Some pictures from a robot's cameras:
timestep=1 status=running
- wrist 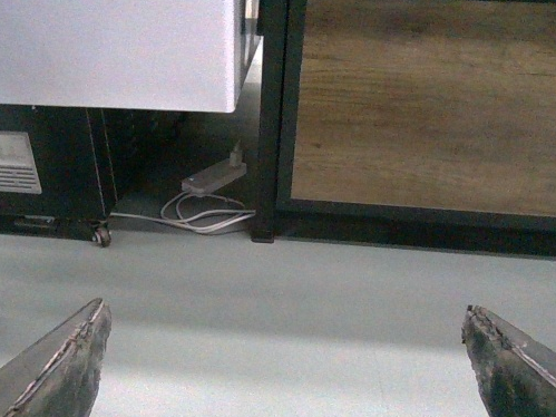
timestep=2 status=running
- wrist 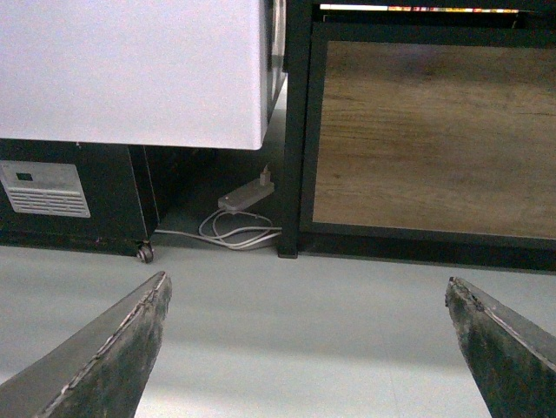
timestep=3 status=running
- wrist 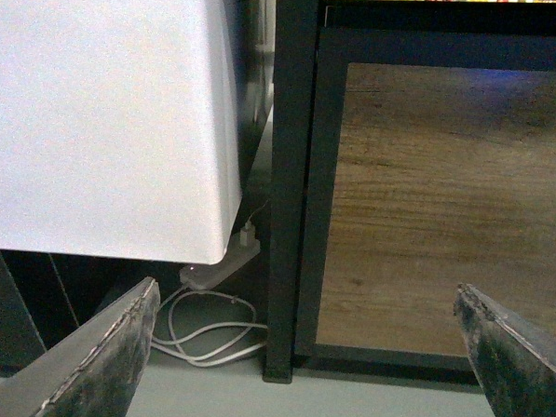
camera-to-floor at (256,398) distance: 0.661 m
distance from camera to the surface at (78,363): 0.066 m
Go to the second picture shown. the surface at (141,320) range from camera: 0.082 m
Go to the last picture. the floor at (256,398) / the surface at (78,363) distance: 0.672 m
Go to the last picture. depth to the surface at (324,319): 0.580 m
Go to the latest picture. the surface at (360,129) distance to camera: 0.413 m
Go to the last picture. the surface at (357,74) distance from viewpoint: 0.384 m
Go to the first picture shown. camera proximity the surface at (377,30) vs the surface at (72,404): the surface at (72,404)
